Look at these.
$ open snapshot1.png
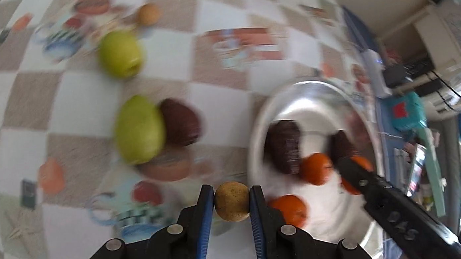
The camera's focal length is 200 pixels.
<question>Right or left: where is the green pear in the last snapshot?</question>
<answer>Left.</answer>
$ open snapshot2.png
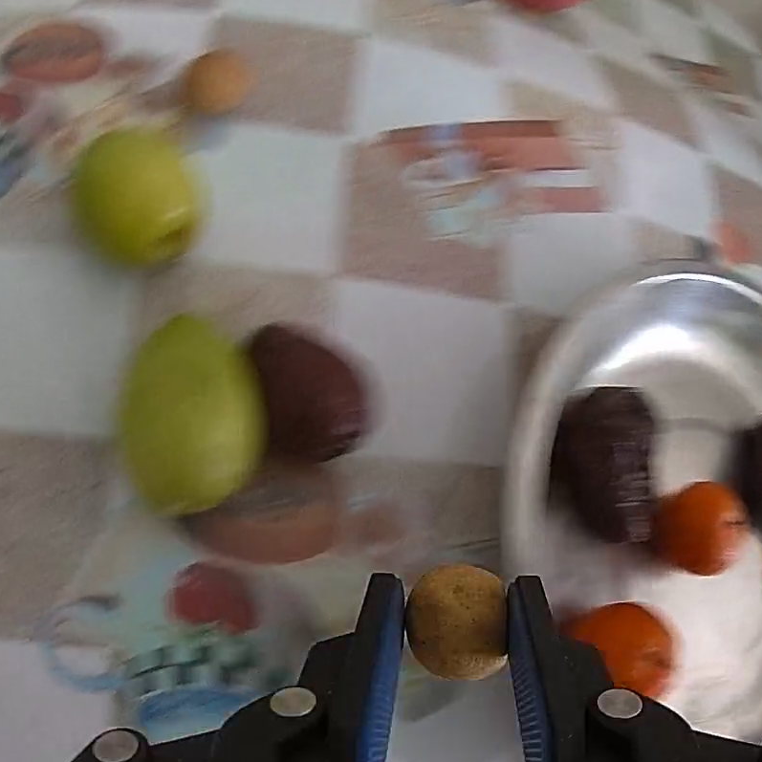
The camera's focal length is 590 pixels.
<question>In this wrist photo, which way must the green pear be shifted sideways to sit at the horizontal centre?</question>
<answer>Right.</answer>
